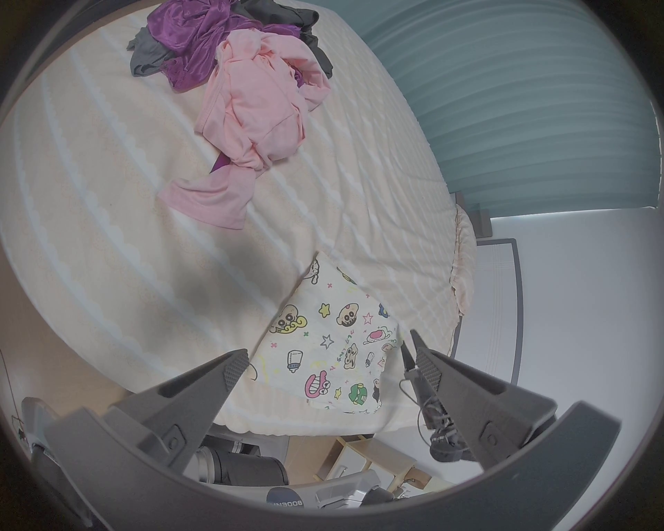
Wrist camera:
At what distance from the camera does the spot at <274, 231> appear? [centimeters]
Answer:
25
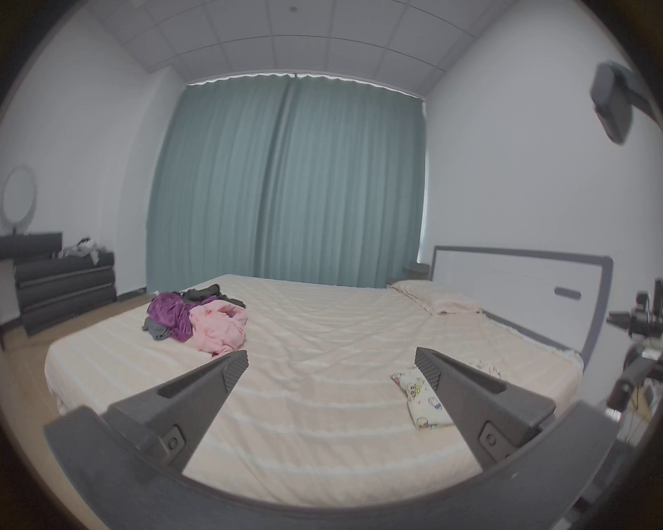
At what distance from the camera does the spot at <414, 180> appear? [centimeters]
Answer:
184
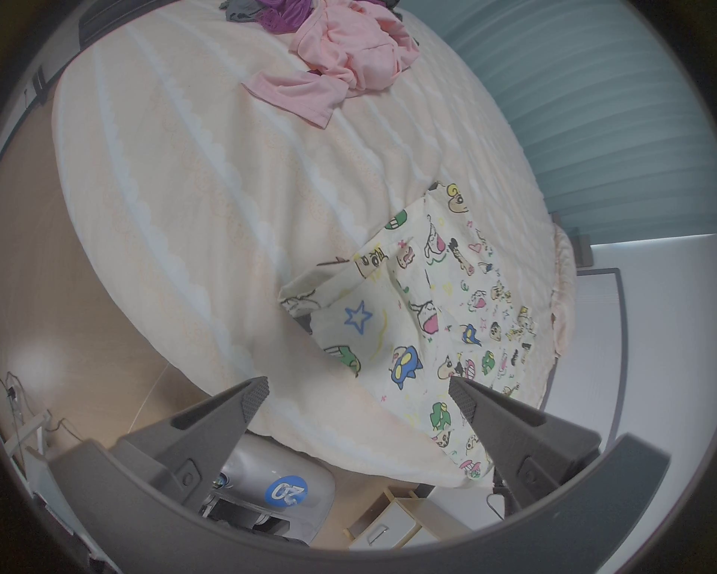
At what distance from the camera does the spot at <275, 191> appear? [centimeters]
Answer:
15
